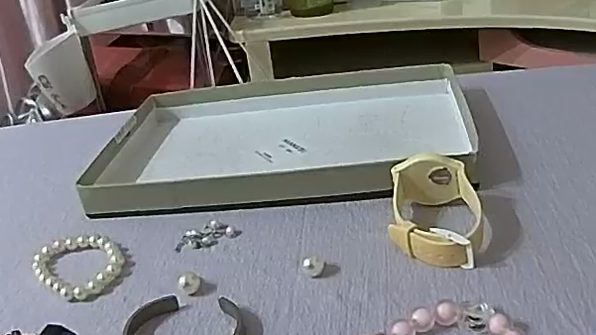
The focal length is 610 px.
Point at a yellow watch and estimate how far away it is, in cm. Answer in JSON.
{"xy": [427, 180], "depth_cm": 39.1}
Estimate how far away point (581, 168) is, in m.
0.42
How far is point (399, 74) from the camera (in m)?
0.58
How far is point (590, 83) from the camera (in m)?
0.56
